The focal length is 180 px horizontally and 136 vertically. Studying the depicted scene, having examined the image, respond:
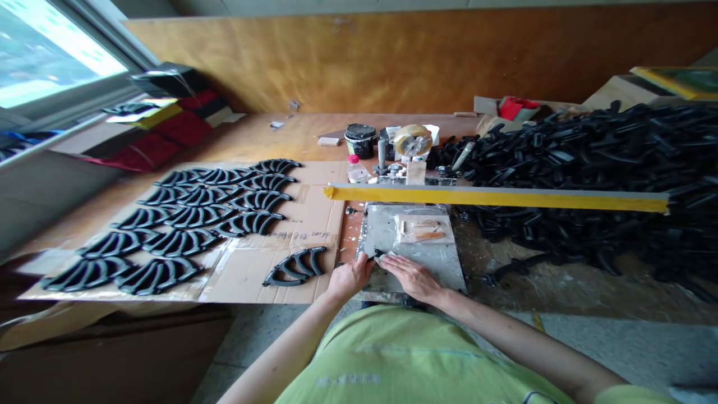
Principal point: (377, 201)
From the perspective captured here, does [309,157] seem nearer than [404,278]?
No

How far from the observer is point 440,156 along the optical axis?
71.5 centimetres

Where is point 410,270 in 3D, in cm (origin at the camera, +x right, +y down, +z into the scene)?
(7.1, 19.7, 37.8)

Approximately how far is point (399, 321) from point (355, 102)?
51.31 inches

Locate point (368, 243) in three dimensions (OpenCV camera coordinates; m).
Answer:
(-0.025, 0.155, 0.486)

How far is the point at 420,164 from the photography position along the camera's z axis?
424mm

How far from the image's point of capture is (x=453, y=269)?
1.430 ft

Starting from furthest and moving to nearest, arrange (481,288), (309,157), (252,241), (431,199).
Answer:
(309,157), (252,241), (481,288), (431,199)

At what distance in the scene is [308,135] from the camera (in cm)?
98.3

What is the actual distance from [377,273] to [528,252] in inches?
18.80

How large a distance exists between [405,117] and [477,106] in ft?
1.436

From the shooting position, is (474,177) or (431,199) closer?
(431,199)

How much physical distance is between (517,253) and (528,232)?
97mm

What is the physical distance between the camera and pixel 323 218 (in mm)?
606

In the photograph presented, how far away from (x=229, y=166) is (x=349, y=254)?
0.767 meters

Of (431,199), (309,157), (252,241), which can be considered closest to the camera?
(431,199)

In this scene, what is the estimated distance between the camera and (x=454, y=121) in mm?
1014

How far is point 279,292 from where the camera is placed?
0.463 m

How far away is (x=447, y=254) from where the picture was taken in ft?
1.499

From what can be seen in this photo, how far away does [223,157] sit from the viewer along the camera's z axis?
87.4cm

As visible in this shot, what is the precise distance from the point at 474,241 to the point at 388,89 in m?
1.097

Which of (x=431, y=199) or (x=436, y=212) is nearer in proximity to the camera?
(x=431, y=199)

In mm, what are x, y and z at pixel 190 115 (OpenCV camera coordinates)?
(-1019, -621, 953)
